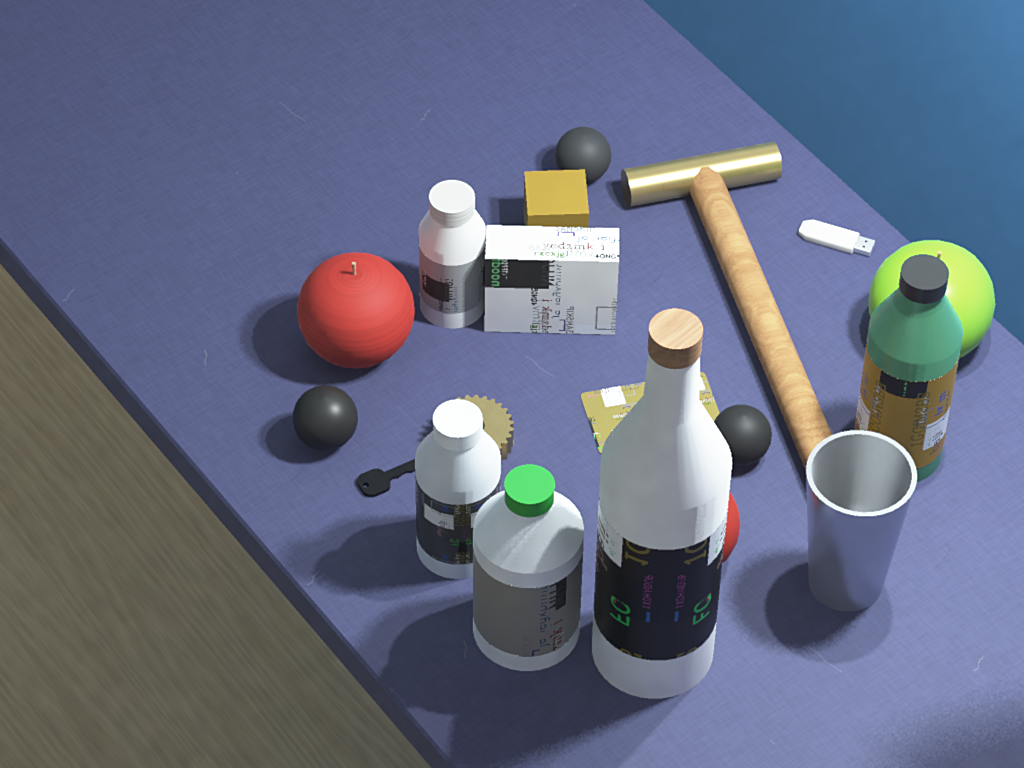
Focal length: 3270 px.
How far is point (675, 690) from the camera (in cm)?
201.5
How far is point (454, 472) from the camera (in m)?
2.005
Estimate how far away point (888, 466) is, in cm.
202.3
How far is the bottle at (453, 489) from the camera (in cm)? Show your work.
Actual span ≈ 5.2 cm
Opposite edges: (415, 489), (499, 489)
Span in pixels = 499 - 415 = 84 px
Depth = focal length · actual span / span in pixels = 3270 · 5.2 / 84 = 202.4 cm
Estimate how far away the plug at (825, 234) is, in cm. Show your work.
Actual span ≈ 5.2 cm
Opposite edges: (800, 227), (872, 248)
Span in pixels = √((872 - 800)² + (248 - 227)²) = 75 px
Depth = focal length · actual span / span in pixels = 3270 · 5.2 / 75 = 226.7 cm
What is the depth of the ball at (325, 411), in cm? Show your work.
Actual span ≈ 4.2 cm
Opposite edges: (325, 385), (325, 450)
Span in pixels = 450 - 385 = 65 px
Depth = focal length · actual span / span in pixels = 3270 · 4.2 / 65 = 211.3 cm
